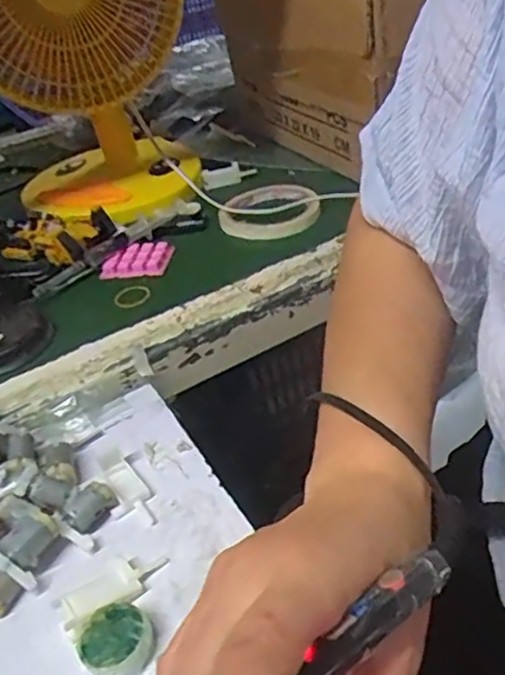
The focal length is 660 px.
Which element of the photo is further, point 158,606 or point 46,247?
point 46,247

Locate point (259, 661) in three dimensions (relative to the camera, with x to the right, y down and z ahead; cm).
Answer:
(0.2, 8.6, 17.4)

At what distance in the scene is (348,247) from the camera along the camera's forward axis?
415mm

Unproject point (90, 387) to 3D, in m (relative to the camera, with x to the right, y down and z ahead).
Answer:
(-0.113, 0.036, 0.480)

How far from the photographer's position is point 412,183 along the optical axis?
34.1 centimetres

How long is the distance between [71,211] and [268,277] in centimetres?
24.4

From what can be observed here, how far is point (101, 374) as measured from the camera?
48.7 cm

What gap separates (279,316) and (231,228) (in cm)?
13.5

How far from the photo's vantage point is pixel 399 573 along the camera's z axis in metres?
0.218

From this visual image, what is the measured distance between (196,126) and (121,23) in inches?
8.52

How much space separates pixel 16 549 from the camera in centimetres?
36.3

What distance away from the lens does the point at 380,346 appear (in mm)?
336

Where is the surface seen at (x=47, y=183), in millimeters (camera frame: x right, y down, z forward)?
(-222, -168, 756)

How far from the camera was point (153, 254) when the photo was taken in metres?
0.618

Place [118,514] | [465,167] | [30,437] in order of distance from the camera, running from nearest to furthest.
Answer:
[465,167] → [118,514] → [30,437]

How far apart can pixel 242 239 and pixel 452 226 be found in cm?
34.2

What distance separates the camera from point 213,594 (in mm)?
225

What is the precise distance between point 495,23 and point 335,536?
199 mm

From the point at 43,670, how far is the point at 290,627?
20.3 centimetres

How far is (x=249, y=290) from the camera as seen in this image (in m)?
0.538

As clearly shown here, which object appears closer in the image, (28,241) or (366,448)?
(366,448)

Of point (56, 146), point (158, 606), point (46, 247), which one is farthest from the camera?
point (56, 146)

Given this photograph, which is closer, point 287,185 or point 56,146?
point 287,185
